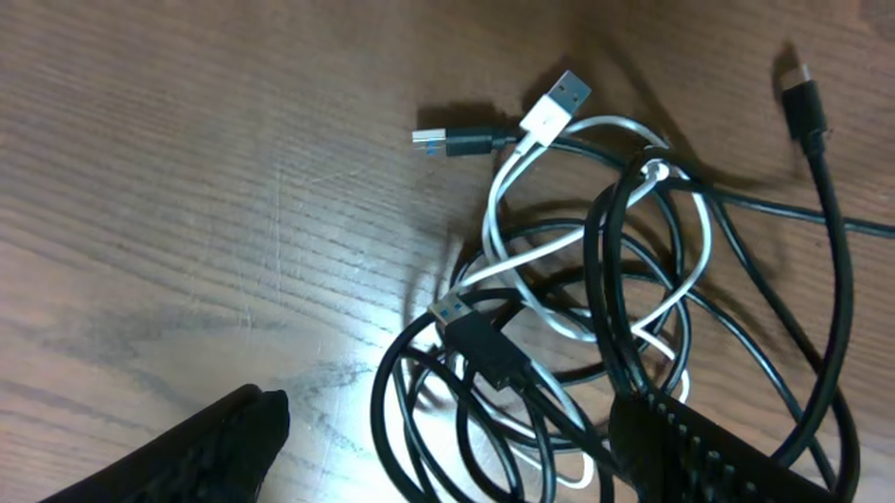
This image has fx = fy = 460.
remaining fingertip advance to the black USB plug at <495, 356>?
Approximately 0.045 m.
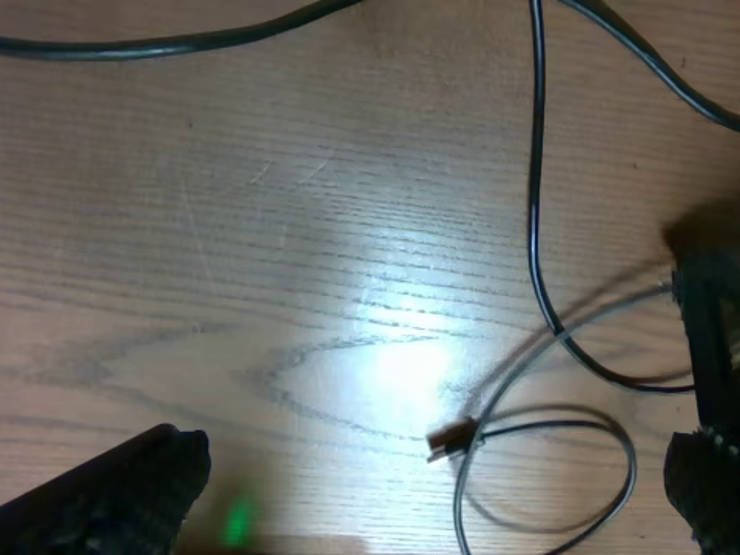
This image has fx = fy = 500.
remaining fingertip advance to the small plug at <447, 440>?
Approximately 0.155 m.
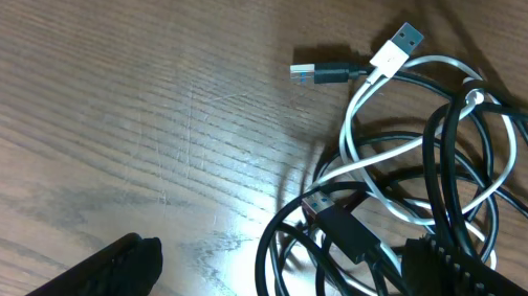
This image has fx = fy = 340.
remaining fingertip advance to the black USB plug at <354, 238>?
Approximately 0.039 m.
